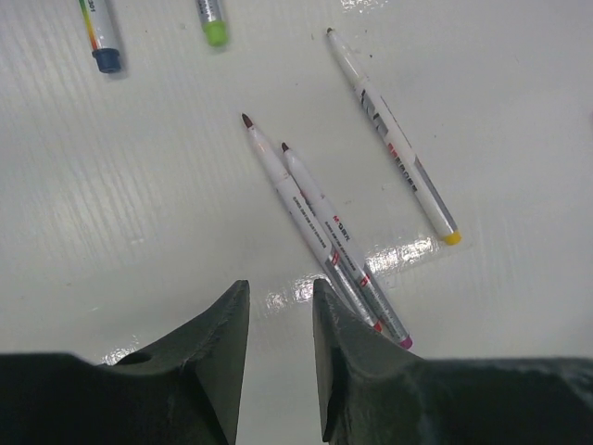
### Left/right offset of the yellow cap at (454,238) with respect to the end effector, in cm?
9.3 centimetres to the right.

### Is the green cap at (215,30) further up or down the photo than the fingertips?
Up.

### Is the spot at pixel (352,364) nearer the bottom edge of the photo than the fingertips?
Yes.

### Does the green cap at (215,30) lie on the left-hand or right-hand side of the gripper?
Left.

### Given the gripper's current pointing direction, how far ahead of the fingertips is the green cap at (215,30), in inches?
3.5 inches.

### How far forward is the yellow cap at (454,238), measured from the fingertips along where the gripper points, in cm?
4.5 centimetres.

